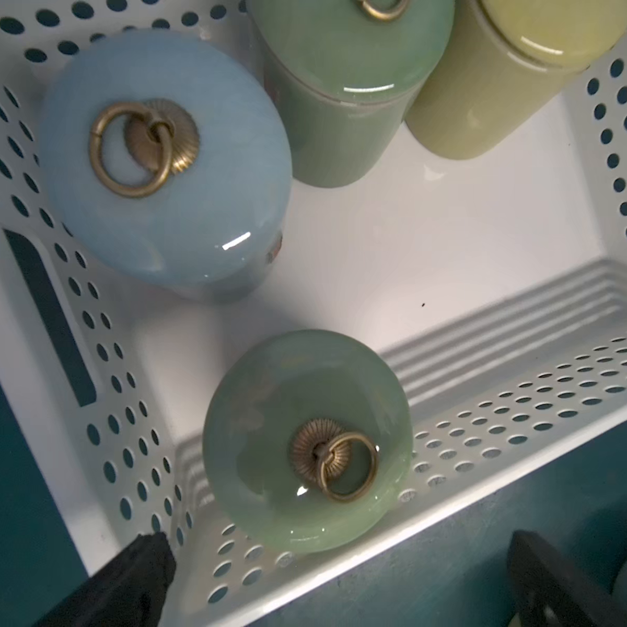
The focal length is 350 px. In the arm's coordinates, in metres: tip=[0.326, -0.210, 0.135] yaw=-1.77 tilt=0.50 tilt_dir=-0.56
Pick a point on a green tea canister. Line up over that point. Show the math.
Green tea canister: at (307, 442)
Spot straight below the gripper: (328, 497)
Offset right in the image ~ -0.007 m
Offset up in the image ~ 0.017 m
Image right, in the arm's axes = (cos(yaw), sin(yaw)) = (cos(-1.77), sin(-1.77)) = (-0.198, -0.980)
Image up, in the arm's axes = (-sin(yaw), cos(yaw)) = (0.980, -0.198)
Move = offset right * image right + offset up * image up = -0.007 * (-0.198, -0.980) + 0.017 * (0.980, -0.198) = (0.018, 0.003) m
New position = tip + move = (0.326, -0.210) + (0.018, 0.003) = (0.344, -0.207) m
Distance to move = sqrt(0.018**2 + 0.003**2) = 0.018 m
Lined up to begin with (within 0.02 m)? 0.018 < 0.02, so yes
